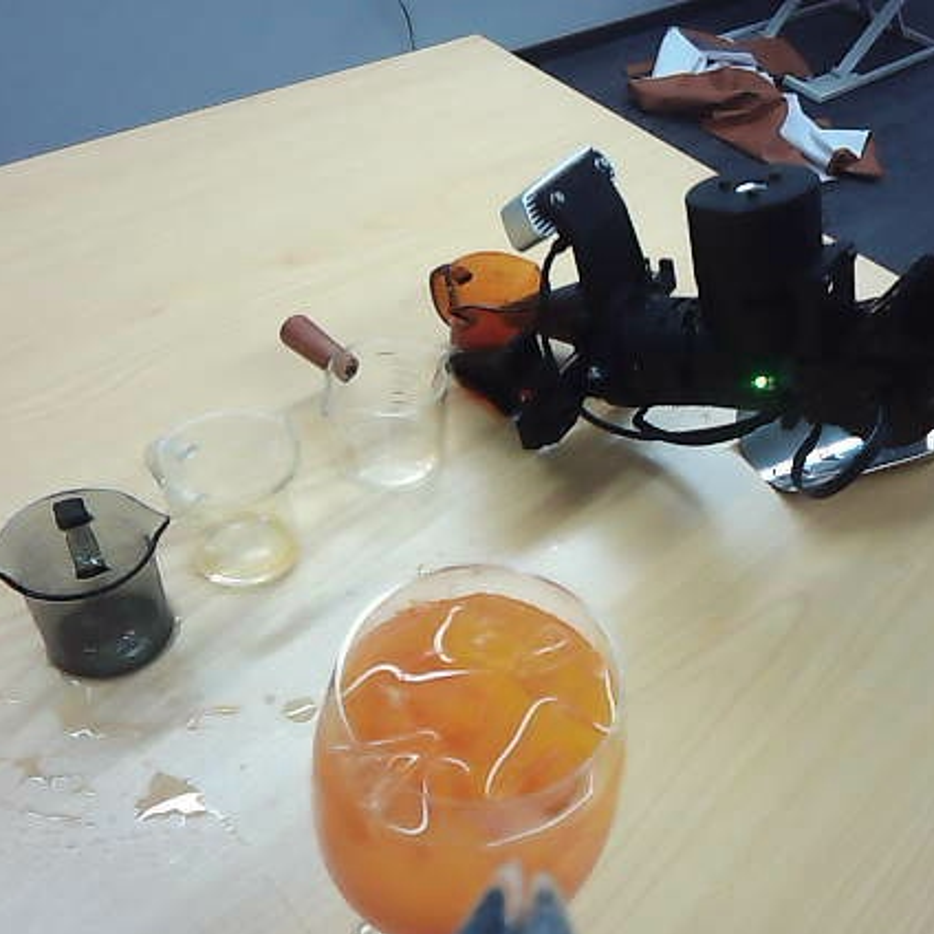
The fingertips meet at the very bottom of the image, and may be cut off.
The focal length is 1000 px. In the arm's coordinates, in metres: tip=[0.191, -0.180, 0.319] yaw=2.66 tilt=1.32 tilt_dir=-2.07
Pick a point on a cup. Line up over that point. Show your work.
Cup: at (223, 468)
Spot straight below the gripper: below the image
Gap right in the image ≈ -0.162 m
Gap up in the image ≈ 0.324 m
Image right, in the arm's axes = (cos(yaw), sin(yaw)) = (cos(2.66), sin(2.66)) = (-0.886, 0.463)
Image up, in the arm's axes = (-sin(yaw), cos(yaw)) = (-0.463, -0.886)
Move = gap right × image right + gap up × image up = -0.162 × (-0.886, 0.463) + 0.324 × (-0.463, -0.886) = (-0.006, -0.362) m
New position = tip + move = (0.191, -0.180) + (-0.006, -0.362) = (0.185, -0.542) m
Distance to move = √((-0.006)² + (-0.362)²) = 0.362 m
Lined up before the move (within 0.02 m)? 0.362 ≥ 0.02, so no
